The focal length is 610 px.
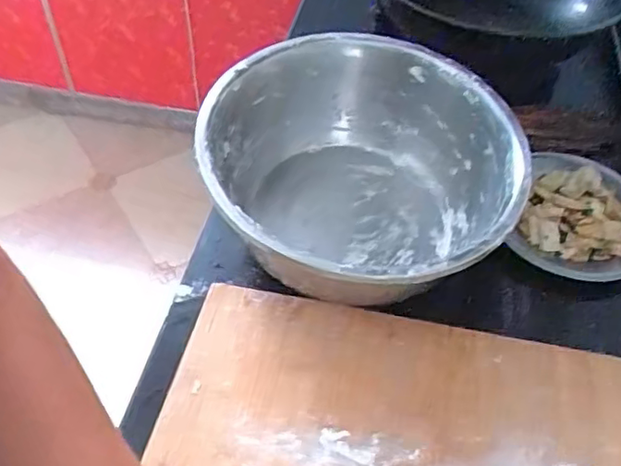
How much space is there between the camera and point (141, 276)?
178.2 cm

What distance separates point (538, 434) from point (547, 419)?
1.9cm

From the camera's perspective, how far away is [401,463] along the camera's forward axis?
0.533 meters

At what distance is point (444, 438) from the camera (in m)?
0.548

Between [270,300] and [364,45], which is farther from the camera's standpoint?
[364,45]

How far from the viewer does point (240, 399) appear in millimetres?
577

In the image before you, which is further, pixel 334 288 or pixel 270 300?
pixel 270 300

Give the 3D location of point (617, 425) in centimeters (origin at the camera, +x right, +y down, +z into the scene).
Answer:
(28.3, 17.7, 56.4)

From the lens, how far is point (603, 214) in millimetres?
726

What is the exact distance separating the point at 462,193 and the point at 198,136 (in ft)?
1.089

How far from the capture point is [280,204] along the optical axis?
746mm

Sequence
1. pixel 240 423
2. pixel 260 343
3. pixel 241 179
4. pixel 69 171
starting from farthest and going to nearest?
1. pixel 69 171
2. pixel 241 179
3. pixel 260 343
4. pixel 240 423

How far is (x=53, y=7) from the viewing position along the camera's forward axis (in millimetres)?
2097

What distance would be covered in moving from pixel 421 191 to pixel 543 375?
28.0 centimetres

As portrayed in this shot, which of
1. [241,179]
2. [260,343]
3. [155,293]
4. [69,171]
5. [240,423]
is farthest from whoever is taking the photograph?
[69,171]

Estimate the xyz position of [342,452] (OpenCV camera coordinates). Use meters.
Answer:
(0.028, 0.194, 0.541)

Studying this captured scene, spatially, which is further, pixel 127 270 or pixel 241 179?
pixel 127 270

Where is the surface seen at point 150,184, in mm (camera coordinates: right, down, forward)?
(-514, -156, 1963)

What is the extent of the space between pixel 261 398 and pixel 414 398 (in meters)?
0.143

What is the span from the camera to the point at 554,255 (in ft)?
2.376

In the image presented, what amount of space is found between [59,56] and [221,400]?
1.951 meters

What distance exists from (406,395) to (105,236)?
4.993 feet

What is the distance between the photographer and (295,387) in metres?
0.583
